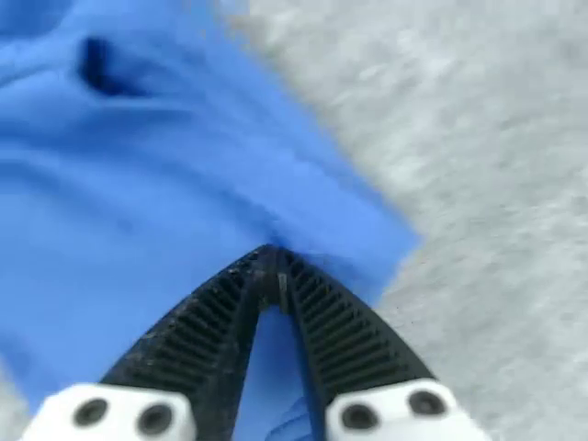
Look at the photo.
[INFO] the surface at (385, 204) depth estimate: 14 cm
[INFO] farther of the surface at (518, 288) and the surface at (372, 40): The surface at (518, 288)
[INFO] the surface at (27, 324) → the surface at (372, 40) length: 13 cm
